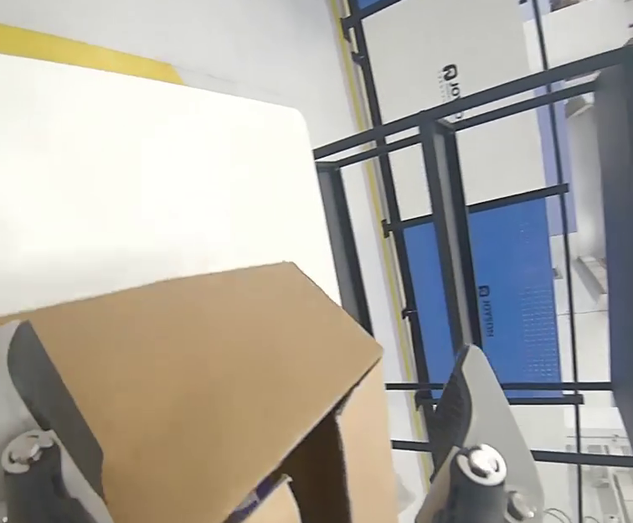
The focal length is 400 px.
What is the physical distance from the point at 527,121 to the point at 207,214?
2820 millimetres

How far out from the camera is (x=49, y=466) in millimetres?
66

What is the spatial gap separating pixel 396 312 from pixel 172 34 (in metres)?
2.42

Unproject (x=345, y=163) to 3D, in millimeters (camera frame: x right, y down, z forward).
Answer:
(86, -297, 1326)

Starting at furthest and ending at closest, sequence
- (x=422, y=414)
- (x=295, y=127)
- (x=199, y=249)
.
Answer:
(x=422, y=414) → (x=295, y=127) → (x=199, y=249)

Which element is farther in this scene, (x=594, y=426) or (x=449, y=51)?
(x=594, y=426)

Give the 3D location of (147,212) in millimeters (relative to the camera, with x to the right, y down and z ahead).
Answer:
(-142, -42, 336)

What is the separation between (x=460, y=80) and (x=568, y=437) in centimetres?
267.9

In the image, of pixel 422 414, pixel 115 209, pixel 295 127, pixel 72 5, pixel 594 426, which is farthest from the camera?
pixel 594 426

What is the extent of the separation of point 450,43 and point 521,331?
191.8 cm

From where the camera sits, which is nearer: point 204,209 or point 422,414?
point 204,209

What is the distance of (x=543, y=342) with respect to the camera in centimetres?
288.6

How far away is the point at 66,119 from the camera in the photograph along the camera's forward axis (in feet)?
0.91

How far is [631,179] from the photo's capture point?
0.79 metres

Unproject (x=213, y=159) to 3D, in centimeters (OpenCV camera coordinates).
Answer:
(-10.8, -10.6, 43.3)

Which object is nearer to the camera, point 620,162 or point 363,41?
point 620,162

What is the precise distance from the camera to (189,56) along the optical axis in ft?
4.80

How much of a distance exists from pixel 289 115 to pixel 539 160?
2571mm

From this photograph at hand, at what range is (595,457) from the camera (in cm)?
88.8

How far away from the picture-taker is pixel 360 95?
2.98 meters

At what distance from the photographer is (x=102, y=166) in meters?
0.30

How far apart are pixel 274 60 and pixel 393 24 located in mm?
1213

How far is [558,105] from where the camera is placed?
2.70 meters
